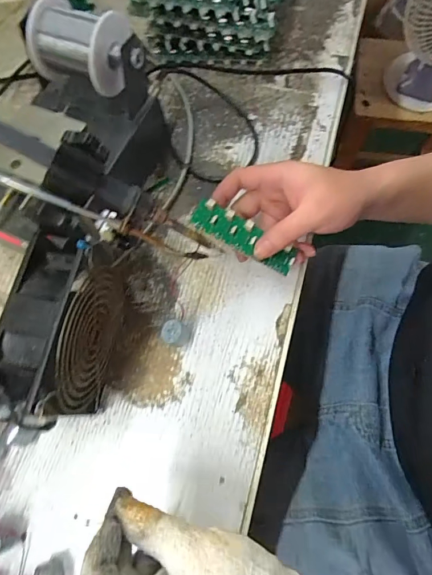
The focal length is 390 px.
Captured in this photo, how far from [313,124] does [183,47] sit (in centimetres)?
18.1

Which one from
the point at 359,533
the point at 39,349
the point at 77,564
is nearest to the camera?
the point at 39,349

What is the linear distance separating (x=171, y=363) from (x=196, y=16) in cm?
37.6

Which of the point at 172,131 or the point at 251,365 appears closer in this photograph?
the point at 251,365

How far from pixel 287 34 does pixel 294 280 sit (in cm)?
31.6

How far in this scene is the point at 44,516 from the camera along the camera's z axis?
0.323m

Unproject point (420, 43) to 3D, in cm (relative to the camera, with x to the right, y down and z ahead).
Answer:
(34.6, -41.2, 64.2)

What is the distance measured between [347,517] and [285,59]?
0.507m

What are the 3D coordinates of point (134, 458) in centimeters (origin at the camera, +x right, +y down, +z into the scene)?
(-7.0, 14.7, 33.4)

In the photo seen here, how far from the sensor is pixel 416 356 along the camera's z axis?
402 mm

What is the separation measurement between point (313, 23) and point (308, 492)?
0.544m

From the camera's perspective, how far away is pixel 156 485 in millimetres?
325

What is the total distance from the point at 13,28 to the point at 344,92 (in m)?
0.424

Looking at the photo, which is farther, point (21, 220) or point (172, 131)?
point (172, 131)

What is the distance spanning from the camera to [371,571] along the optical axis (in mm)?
364

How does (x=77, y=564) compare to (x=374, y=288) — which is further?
(x=374, y=288)

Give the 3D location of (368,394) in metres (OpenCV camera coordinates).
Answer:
(0.165, 0.115, 0.414)

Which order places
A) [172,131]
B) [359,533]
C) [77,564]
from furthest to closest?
[172,131]
[359,533]
[77,564]

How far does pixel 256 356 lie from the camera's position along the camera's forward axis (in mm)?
354

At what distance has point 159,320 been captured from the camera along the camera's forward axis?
37.2 centimetres

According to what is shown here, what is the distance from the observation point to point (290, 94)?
441 millimetres

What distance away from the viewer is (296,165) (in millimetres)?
331

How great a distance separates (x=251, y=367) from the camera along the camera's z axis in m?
0.351
